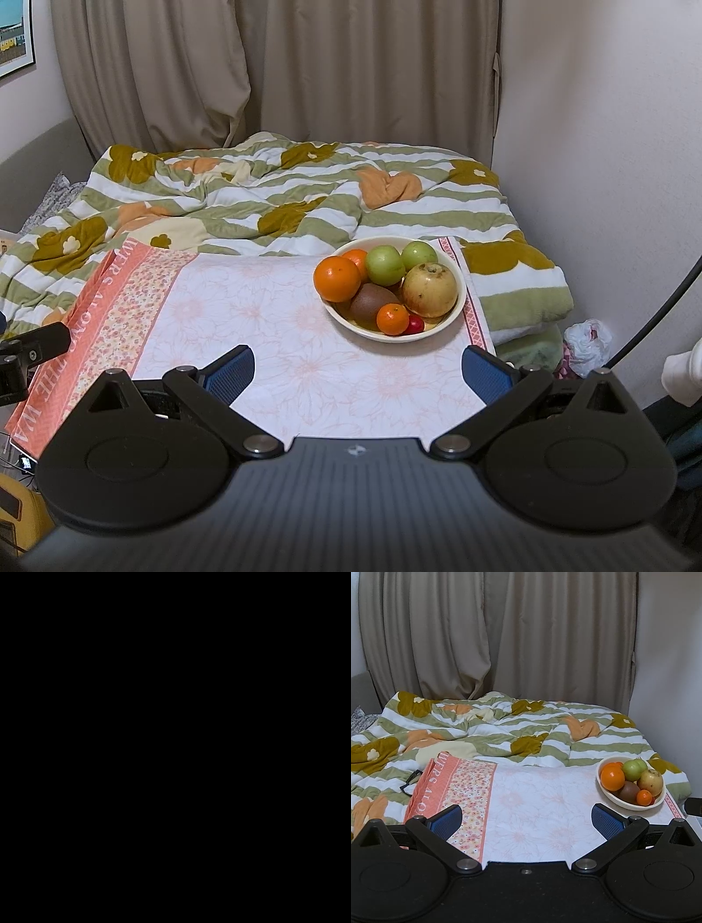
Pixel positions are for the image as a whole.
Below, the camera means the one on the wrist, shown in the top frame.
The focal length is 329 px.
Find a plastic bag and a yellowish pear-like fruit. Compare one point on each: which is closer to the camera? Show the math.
Plastic bag: at (586, 341), depth ≈ 67.9 cm
Yellowish pear-like fruit: at (431, 289), depth ≈ 38.9 cm
Depths: 38.9 < 67.9
Answer: yellowish pear-like fruit
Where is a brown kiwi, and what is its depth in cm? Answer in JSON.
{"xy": [373, 301], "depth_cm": 39.9}
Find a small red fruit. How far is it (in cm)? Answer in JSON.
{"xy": [415, 324], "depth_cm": 38.1}
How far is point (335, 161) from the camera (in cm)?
120.2
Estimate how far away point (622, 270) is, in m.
0.608
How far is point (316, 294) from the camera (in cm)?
46.9
